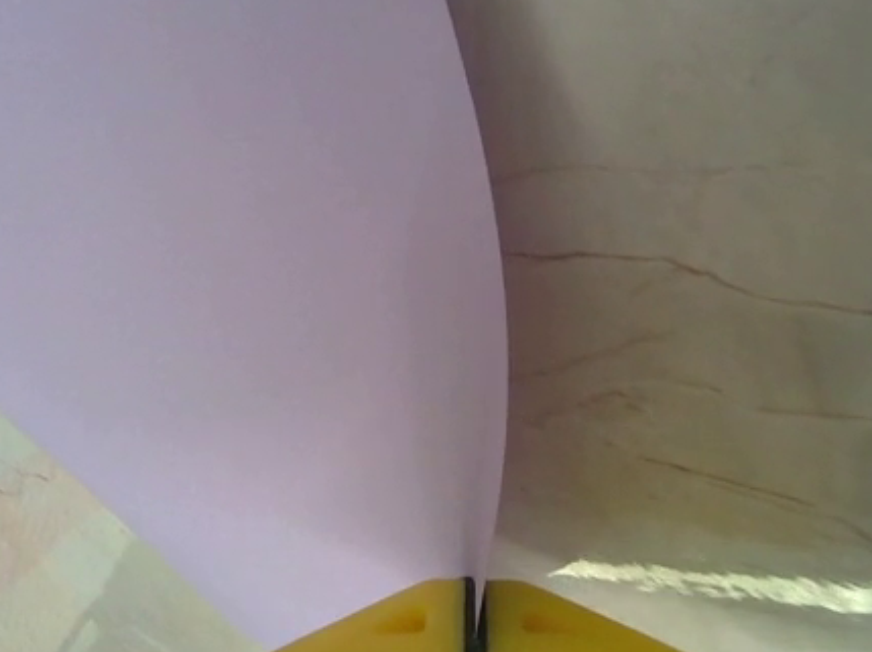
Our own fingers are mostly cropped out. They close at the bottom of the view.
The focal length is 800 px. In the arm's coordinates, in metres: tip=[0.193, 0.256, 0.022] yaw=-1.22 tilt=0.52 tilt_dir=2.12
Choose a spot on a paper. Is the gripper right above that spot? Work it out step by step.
Paper: pixel (155, 167)
Where the gripper would land: (531, 541)
Error right in the picture: about -0.054 m
Error up in the picture: about 0.042 m
Picture right, in the arm's axes = (cos(yaw), sin(yaw)) = (cos(-1.22), sin(-1.22)) = (0.344, -0.939)
Picture up, in the arm's axes = (-sin(yaw), cos(yaw)) = (0.939, 0.344)
Move = error right * picture right + error up * picture up = -0.054 * (0.344, -0.939) + 0.042 * (0.939, 0.344) = (0.021, 0.065) m
Target = tip + move = (0.193, 0.256) + (0.021, 0.065) = (0.214, 0.321) m
Length of the move = sqrt(0.021^2 + 0.065^2) = 0.068 m
Lined up (within 0.02 m)? 0.068 >= 0.02, so no
